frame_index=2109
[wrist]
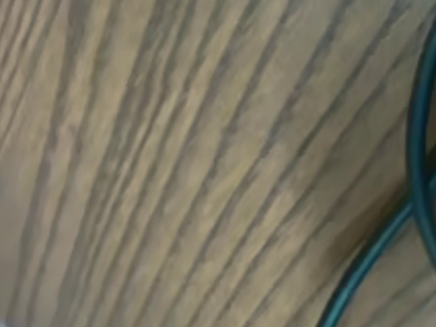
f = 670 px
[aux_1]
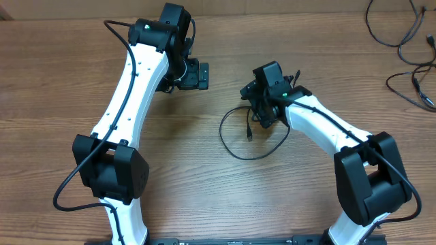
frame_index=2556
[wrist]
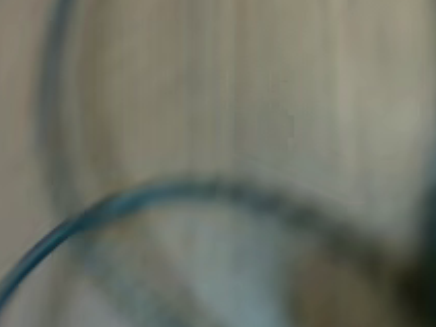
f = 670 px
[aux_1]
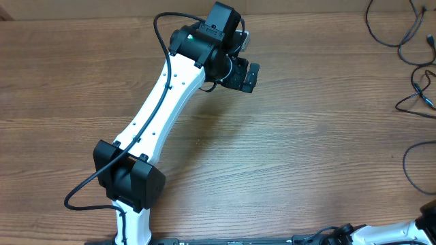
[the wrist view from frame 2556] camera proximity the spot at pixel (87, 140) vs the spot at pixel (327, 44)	the spot at pixel (327, 44)
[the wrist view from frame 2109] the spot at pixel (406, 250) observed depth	15 centimetres
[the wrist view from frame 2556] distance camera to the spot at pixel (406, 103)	15 centimetres
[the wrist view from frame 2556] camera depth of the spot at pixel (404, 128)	15 centimetres
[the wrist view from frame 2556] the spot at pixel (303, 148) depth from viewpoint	16 centimetres
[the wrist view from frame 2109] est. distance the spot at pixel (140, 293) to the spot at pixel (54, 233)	4 centimetres
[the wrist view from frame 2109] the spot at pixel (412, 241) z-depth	14 centimetres
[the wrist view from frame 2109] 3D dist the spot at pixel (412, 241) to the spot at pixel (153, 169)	8 centimetres
